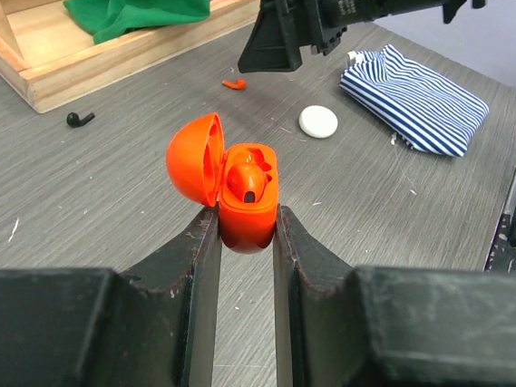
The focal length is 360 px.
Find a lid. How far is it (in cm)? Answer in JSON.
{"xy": [196, 150], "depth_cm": 11.6}
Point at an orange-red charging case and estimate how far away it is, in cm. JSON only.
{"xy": [238, 178], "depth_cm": 12.1}
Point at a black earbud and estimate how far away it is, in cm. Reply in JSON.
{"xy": [73, 120], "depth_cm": 40.1}
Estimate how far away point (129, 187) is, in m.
0.367
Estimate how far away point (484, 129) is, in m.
0.518
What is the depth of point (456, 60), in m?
0.679
